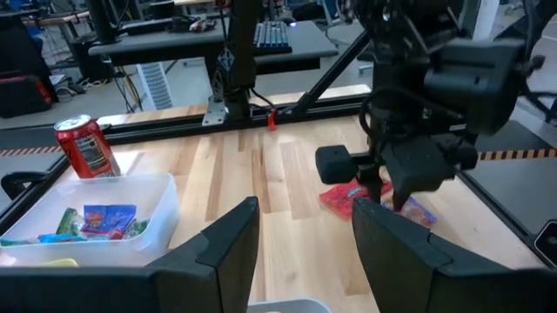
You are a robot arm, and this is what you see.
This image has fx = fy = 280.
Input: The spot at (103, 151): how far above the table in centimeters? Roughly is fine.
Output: It's 7 cm up.
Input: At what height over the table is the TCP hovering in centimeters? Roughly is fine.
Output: The drop is 23 cm.
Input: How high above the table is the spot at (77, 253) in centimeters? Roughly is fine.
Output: Its height is 5 cm.
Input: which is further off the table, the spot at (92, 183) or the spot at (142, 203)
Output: It's the spot at (92, 183).
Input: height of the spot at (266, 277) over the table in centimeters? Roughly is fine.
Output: Its height is 0 cm.
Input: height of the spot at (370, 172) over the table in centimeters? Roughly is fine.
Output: Its height is 9 cm.
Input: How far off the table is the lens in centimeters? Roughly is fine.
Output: The camera is at 31 cm.
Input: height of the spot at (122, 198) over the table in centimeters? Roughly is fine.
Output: It's 3 cm up.
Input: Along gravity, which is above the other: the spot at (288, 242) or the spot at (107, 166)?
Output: The spot at (107, 166) is higher.
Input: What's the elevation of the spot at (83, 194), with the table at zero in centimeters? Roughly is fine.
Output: It's 4 cm up.
